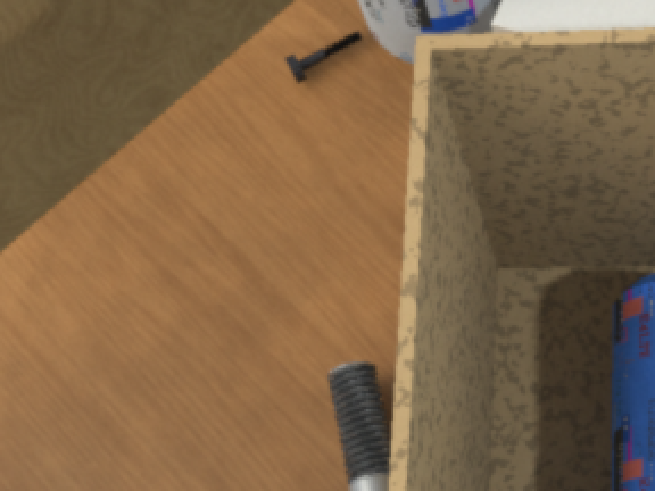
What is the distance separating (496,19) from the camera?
530mm

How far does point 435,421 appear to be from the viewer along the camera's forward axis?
385 millimetres

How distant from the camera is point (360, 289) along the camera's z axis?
21.67 inches

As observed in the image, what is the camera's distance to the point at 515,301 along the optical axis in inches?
20.85

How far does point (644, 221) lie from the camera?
0.484 metres

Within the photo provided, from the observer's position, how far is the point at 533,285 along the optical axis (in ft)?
1.741
